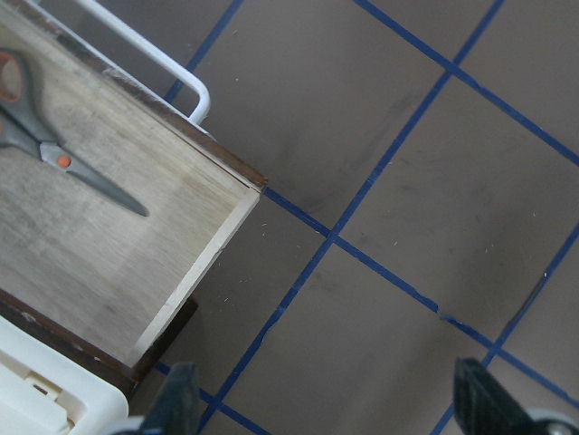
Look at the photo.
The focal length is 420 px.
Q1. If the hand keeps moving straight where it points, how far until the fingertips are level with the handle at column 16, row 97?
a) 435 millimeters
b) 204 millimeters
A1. b)

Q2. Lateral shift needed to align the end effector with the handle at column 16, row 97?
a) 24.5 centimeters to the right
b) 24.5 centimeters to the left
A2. b)

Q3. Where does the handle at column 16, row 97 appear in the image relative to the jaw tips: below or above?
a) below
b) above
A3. b)

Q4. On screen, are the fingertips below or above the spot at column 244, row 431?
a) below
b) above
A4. b)

